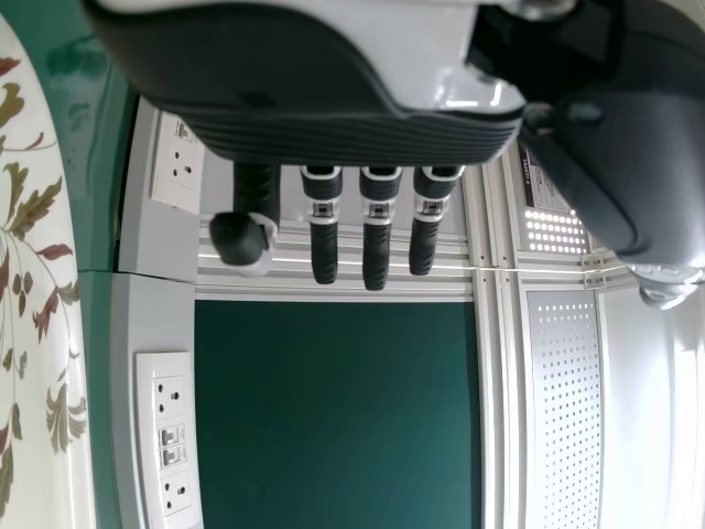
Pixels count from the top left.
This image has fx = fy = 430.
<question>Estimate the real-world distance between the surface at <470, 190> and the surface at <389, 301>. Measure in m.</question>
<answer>0.265 metres.</answer>
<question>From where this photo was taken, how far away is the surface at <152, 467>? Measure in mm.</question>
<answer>398 millimetres.</answer>
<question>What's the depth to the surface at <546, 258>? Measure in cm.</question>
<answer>81.8 centimetres.</answer>
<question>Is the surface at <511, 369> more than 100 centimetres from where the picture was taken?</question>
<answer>No.</answer>
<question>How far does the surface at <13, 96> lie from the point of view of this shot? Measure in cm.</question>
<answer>12.2 centimetres.</answer>
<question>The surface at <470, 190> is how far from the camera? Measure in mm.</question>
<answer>773 millimetres.</answer>
